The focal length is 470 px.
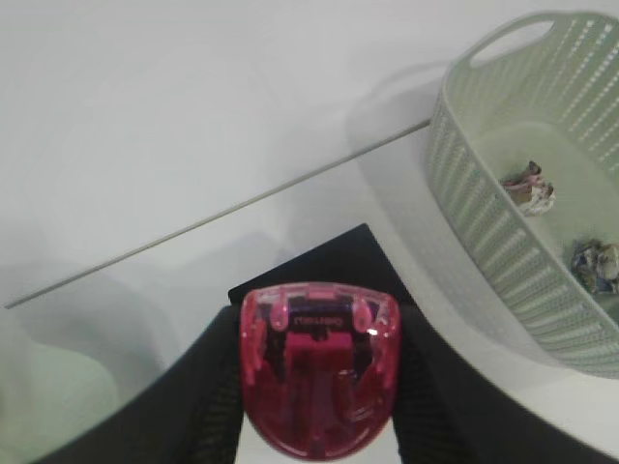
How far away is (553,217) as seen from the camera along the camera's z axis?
0.346m

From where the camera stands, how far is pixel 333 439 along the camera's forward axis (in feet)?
0.336

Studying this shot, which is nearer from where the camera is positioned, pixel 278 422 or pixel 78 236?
pixel 278 422

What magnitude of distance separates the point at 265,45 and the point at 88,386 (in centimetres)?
29.7

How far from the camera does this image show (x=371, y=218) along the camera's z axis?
0.344 metres

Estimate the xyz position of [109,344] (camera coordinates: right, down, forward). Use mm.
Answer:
(-124, 80, 297)

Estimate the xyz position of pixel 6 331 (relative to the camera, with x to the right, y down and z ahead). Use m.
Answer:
(-0.156, 0.059, 0.246)

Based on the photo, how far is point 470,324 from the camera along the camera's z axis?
314mm

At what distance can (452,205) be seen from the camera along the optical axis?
0.312 metres

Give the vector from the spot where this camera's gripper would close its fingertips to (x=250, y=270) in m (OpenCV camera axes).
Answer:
(-0.043, 0.005, 0.202)

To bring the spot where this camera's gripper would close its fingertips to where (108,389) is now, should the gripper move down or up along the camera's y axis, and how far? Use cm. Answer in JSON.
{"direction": "down", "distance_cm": 5.4}

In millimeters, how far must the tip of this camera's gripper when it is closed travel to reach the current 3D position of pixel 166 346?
206

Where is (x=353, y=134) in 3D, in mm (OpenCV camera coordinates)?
(35, -64, 376)

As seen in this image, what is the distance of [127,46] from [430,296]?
12.50 inches

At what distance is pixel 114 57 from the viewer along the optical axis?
398mm

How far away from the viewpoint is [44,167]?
0.350 m

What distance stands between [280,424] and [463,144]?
207 mm

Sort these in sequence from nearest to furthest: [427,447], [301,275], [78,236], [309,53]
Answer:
[427,447], [301,275], [78,236], [309,53]

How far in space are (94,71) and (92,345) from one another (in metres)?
0.224

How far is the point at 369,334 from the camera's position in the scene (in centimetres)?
10.1

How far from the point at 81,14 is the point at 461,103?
1.084 ft

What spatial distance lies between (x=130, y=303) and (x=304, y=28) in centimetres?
27.3

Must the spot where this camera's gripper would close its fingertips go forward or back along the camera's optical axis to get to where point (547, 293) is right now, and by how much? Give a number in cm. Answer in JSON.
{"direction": "forward", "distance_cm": 13.3}

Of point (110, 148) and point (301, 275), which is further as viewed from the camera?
point (110, 148)

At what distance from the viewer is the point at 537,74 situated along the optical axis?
1.145ft

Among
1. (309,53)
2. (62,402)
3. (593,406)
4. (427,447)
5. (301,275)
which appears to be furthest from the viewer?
(309,53)

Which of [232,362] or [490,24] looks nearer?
[232,362]
